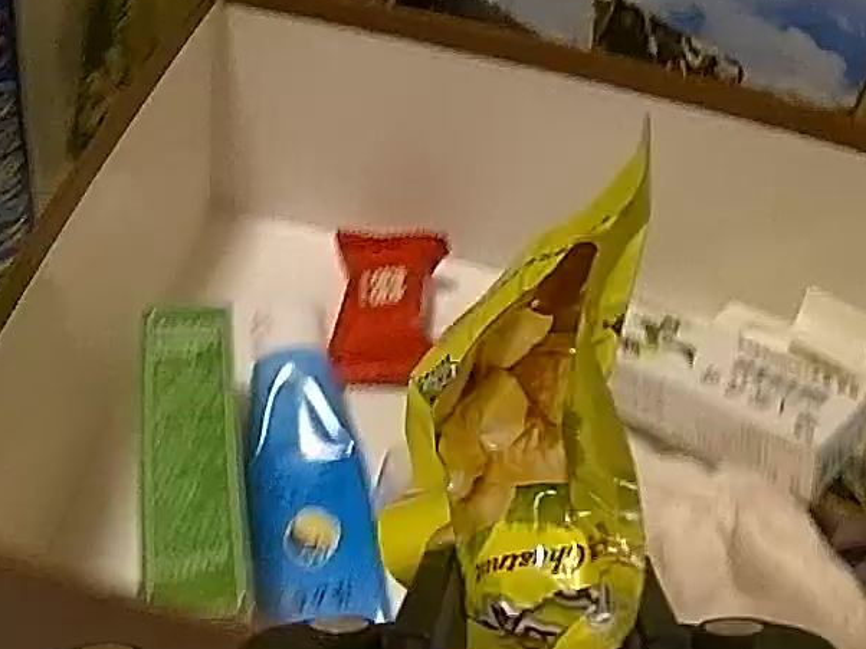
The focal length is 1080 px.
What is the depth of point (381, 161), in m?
0.425
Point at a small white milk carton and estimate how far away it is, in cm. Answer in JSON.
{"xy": [743, 399], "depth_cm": 36.6}
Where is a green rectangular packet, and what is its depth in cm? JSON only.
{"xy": [192, 456], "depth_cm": 30.0}
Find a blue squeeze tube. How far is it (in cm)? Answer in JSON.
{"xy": [311, 500], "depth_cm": 34.7}
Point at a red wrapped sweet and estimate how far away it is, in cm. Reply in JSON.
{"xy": [393, 305], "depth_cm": 40.4}
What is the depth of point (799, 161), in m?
0.400
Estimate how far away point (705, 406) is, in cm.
36.9
